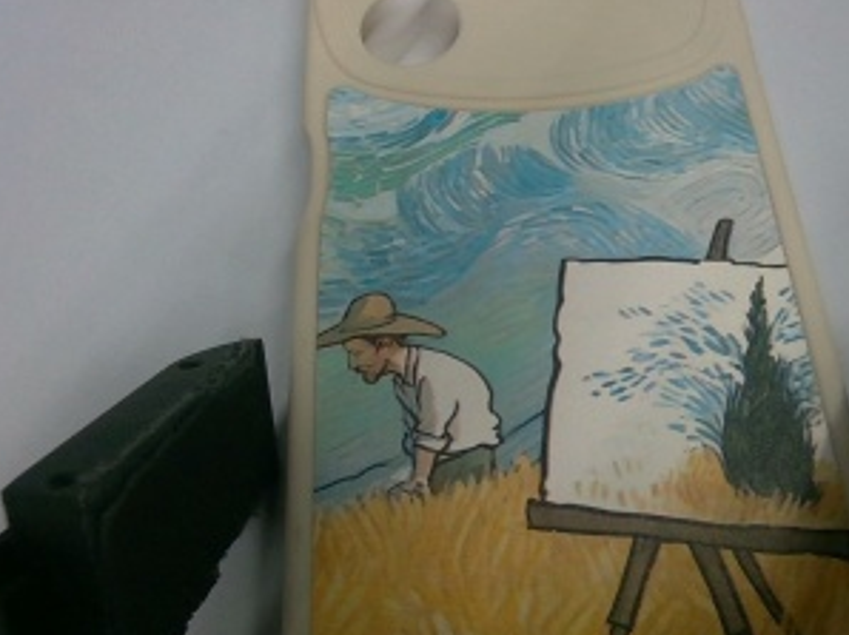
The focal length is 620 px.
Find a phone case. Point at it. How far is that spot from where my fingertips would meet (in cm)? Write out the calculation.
Where the fingertips would meet: pixel (565, 365), depth: about 11.4 cm
Phone case: pixel (576, 499), depth: about 8.3 cm
Ahead = object depth - fingertip depth = 8.3 - 11.4 = -3.1 cm
Right of the fingertips: about -0.1 cm
Down from the fingertips: about 1.6 cm
Distance = sqrt(ahead^2 + right^2 + down^2) = sqrt((-3.1)^2 + (-0.1)^2 + 1.6^2) = 3.5 cm
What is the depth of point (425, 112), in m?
0.107
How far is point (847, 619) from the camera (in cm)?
7.7
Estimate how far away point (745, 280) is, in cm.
9.5
